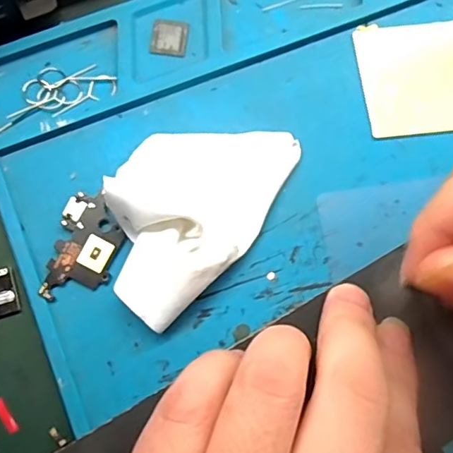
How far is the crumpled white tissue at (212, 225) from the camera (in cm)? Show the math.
Edges: (118, 298), (291, 133)
Physical size ≈ 8.2 cm
Size in the image = sqrt((291 - 118)^2 + (298 - 133)^2) = 239 px
Focal length ≈ 510 px
Distance = focal length * physical size / size in the image = 510 * 8.2 / 239 = 17.5 cm
